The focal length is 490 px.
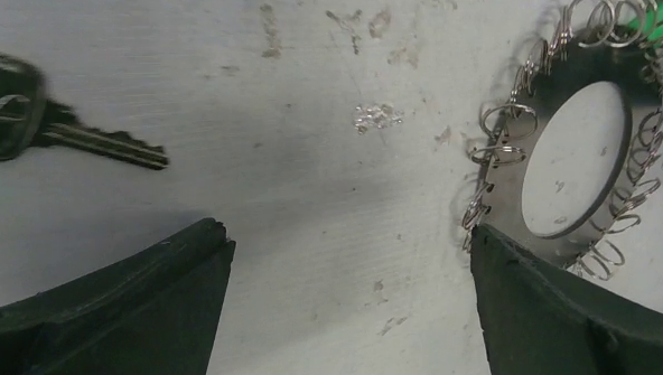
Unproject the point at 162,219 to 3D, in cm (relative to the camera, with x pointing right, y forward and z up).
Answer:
(-5.0, 14.7, -1.0)

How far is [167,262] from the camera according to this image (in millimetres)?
108

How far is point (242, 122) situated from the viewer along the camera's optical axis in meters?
0.147

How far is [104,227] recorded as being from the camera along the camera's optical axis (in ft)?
0.457

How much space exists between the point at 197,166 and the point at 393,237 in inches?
3.46

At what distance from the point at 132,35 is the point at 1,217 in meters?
0.056

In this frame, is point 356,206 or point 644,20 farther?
point 644,20

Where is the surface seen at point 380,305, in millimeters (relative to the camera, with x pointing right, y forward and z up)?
(21, 210, -51)

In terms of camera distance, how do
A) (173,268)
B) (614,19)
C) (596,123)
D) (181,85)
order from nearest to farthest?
1. (173,268)
2. (181,85)
3. (614,19)
4. (596,123)

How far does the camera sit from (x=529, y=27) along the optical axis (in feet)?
0.631

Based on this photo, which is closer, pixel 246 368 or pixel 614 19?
pixel 246 368

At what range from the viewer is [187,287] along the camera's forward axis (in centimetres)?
11.8

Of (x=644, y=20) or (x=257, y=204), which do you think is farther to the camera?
(x=644, y=20)

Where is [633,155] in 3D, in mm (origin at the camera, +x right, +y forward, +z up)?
(179, 273, 19)

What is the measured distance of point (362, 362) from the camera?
0.218m

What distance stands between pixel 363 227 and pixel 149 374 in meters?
0.103

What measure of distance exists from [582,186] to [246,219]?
19.2 cm

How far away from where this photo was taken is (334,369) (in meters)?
0.211

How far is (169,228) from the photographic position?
0.489ft

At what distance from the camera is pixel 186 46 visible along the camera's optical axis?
0.131 metres

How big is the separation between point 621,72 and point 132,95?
0.747 ft

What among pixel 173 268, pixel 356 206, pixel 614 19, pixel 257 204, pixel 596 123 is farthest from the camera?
pixel 596 123

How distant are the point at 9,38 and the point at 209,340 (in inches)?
3.48
